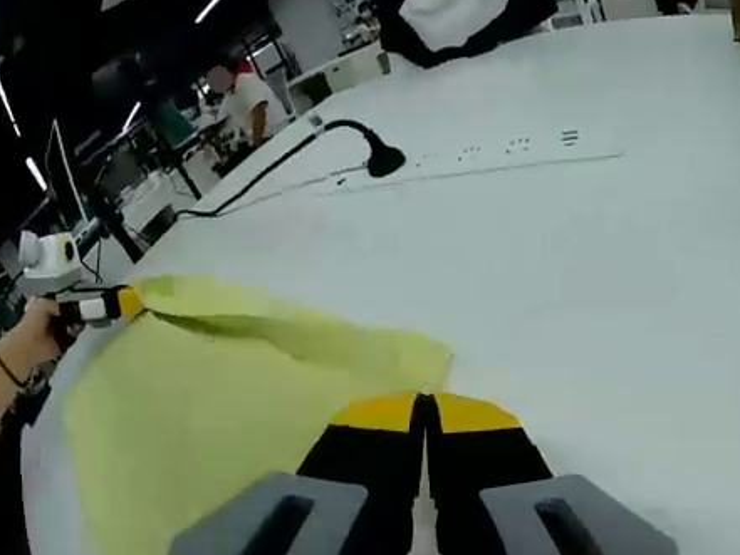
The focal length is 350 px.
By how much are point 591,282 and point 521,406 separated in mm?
65

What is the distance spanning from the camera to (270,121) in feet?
6.758

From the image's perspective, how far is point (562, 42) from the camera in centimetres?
44.2

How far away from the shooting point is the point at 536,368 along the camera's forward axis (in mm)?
123

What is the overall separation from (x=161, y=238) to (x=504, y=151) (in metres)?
0.634

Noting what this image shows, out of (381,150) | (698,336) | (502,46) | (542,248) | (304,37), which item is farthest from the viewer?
(304,37)

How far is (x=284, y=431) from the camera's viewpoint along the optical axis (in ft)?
0.493

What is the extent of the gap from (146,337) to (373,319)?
9.80 inches

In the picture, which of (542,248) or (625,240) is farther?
(542,248)

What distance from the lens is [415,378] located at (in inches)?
5.81

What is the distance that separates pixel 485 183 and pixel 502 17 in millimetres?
667

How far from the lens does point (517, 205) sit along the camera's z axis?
0.198 meters

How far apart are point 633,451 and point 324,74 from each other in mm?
3627

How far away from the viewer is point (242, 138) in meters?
2.104

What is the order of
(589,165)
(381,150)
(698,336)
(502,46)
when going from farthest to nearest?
1. (502,46)
2. (381,150)
3. (589,165)
4. (698,336)

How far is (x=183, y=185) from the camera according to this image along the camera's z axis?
1874 mm

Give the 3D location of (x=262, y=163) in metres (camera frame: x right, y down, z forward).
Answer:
(-0.213, -0.212, 0.637)

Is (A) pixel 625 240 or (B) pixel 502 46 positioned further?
(B) pixel 502 46

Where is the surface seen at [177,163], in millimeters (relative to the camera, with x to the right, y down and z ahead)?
(-1080, -572, 1659)

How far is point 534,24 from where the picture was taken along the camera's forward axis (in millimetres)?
567

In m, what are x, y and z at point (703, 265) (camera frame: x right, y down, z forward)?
(0.144, 0.001, 0.103)

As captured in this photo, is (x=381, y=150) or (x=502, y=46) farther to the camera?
(x=502, y=46)

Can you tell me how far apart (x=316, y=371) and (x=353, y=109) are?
592 mm
